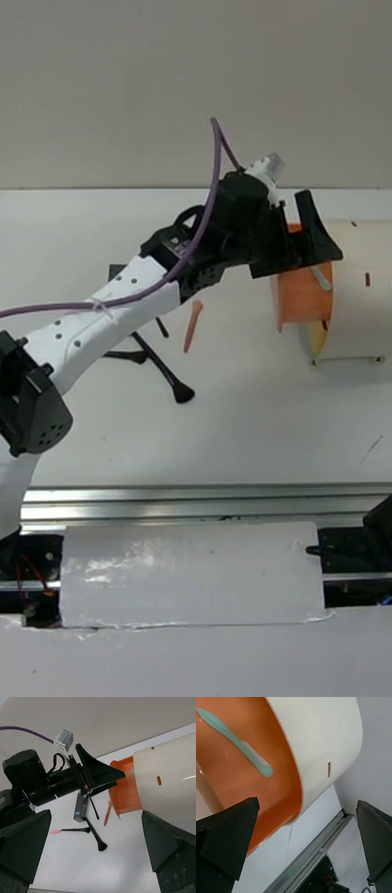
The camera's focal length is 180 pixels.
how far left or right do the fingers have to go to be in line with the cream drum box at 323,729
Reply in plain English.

0.6 inches right.

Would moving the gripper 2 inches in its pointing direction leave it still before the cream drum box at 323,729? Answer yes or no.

yes

